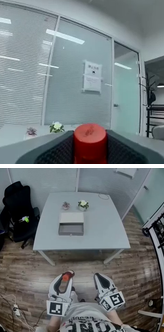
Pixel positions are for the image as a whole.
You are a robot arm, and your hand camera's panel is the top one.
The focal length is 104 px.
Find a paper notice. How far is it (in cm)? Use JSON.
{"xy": [92, 77], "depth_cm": 163.3}
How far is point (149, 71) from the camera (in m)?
2.78
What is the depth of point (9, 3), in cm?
107.9
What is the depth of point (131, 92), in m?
2.17
